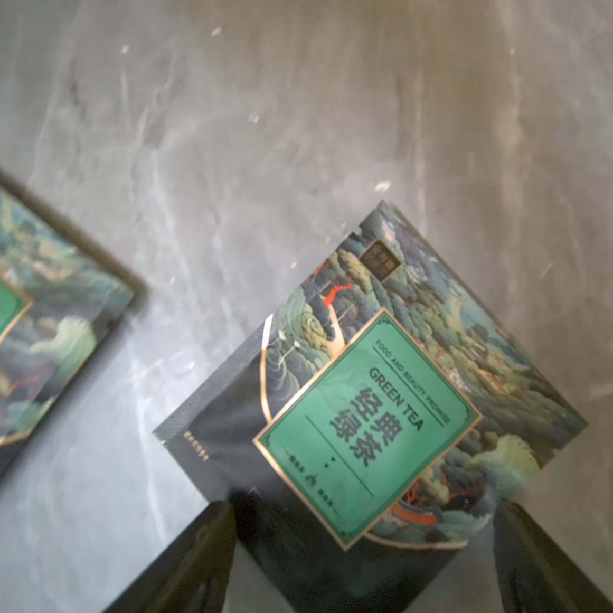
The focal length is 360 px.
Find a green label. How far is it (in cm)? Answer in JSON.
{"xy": [374, 418], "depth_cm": 10.2}
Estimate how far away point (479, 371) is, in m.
0.105
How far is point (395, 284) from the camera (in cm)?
10.8
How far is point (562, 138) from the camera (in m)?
0.116
